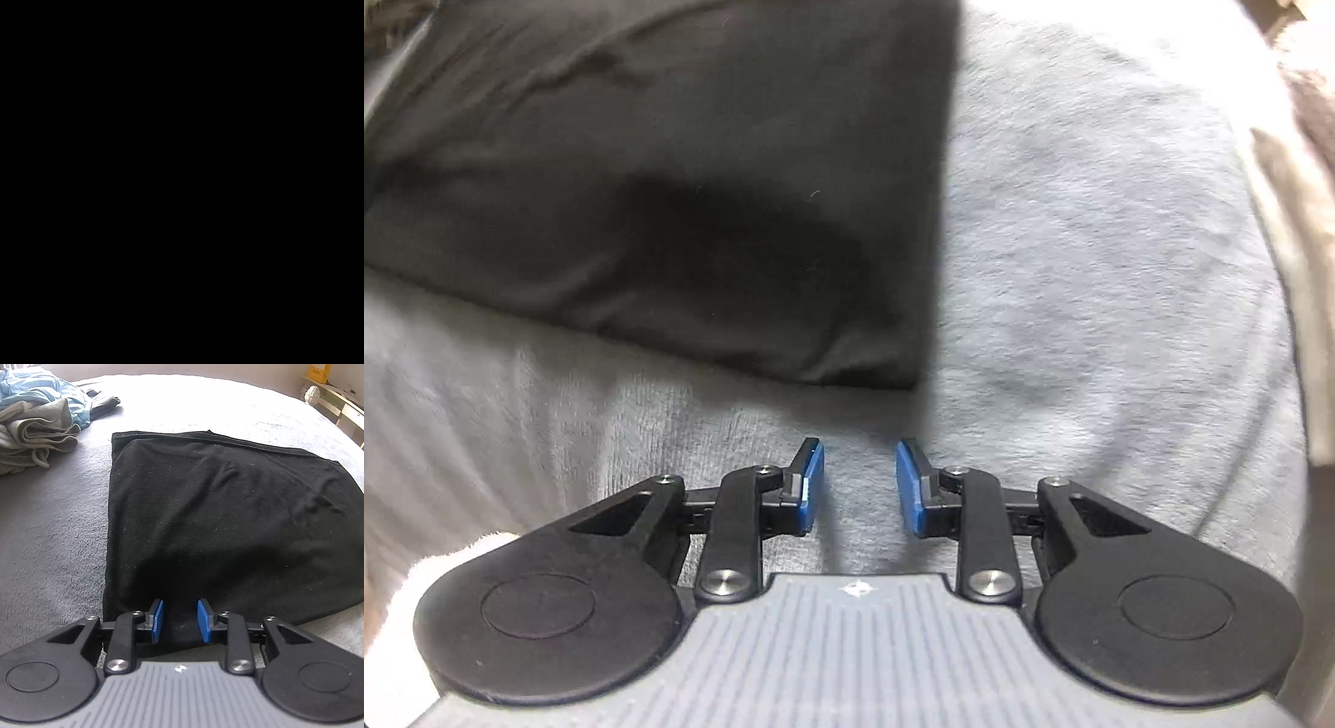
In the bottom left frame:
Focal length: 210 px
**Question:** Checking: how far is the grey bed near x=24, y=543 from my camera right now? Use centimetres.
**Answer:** 17.0 centimetres, roughly.

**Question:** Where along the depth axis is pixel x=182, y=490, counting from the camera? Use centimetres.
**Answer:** Close to 21.2 centimetres.

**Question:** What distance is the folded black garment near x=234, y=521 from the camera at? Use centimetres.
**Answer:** Looks like 19.7 centimetres.

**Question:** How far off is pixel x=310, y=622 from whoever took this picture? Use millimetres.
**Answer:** 158 millimetres.

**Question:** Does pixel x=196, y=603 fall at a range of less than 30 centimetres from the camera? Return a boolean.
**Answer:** True

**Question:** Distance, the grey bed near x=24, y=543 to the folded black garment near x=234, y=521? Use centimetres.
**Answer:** Roughly 21.3 centimetres in a straight line.

